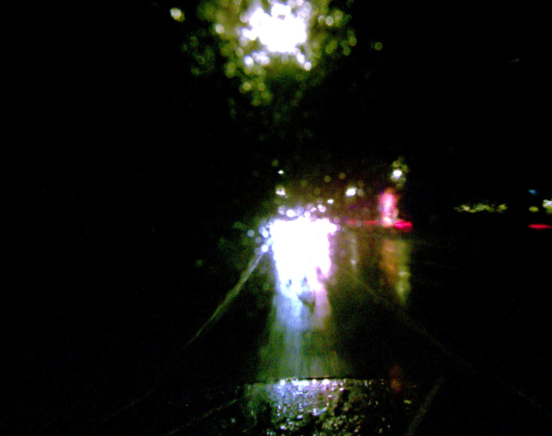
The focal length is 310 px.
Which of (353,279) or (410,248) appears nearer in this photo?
(353,279)

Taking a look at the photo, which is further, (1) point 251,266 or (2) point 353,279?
(1) point 251,266

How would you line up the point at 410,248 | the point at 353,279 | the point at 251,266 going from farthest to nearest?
the point at 410,248
the point at 251,266
the point at 353,279

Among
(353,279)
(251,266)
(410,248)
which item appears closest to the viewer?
(353,279)

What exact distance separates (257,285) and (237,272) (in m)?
1.50

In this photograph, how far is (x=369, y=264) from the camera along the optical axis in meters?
10.8

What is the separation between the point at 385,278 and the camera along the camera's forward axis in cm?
817

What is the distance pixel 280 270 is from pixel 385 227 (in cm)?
2068

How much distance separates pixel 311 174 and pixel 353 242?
57.7 ft

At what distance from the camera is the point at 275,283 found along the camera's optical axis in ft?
29.4

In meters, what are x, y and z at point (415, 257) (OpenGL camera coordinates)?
(5.65, -1.63, -11.74)

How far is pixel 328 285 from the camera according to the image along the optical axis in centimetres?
777

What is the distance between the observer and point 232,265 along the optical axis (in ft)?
39.2

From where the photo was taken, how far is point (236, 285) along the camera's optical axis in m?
8.39

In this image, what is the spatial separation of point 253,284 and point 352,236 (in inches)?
827

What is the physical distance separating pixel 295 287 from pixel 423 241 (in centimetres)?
1228

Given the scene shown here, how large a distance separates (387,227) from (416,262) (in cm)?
1905

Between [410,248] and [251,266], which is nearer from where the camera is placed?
[251,266]

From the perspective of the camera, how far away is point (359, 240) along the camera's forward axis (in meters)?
23.4

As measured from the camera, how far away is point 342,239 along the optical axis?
81.7ft

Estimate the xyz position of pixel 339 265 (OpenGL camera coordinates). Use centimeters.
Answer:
(235, -178, -1135)

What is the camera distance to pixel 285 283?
8651mm

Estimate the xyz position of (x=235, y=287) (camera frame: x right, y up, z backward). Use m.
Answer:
(-0.99, -1.74, -8.01)
